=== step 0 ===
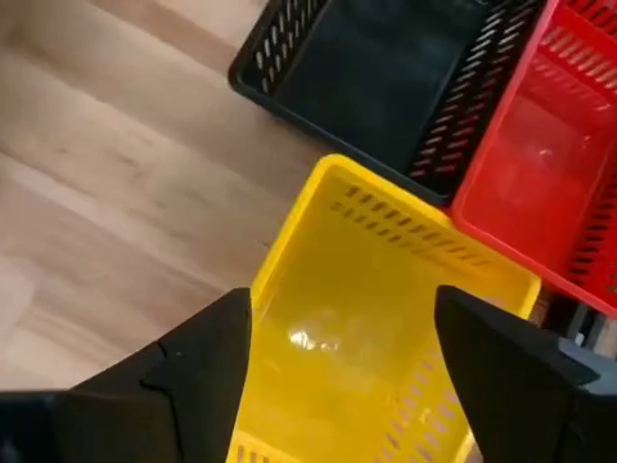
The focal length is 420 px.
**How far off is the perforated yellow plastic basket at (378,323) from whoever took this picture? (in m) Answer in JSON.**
{"value_m": 0.236}

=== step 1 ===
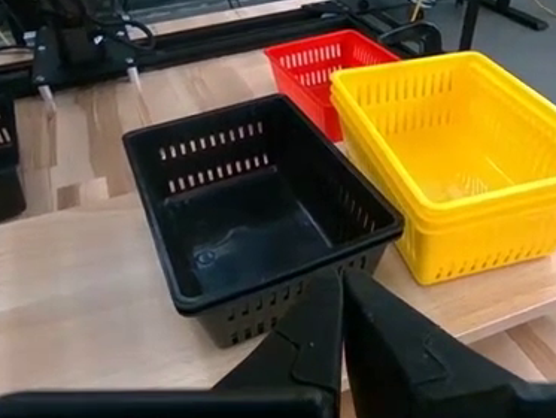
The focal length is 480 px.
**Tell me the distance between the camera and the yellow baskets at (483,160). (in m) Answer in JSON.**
{"value_m": 0.352}

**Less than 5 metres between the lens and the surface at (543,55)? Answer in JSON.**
{"value": true}

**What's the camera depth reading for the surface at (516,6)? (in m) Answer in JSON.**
{"value_m": 3.193}

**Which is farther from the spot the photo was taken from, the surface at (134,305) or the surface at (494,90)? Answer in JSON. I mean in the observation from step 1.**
{"value": "surface at (494,90)"}

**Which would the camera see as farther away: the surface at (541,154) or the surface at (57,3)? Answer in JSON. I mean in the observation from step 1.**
{"value": "surface at (57,3)"}

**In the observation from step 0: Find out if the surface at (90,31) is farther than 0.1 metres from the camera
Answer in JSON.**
{"value": true}

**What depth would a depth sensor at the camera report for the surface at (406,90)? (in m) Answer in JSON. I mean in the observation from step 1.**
{"value_m": 0.356}

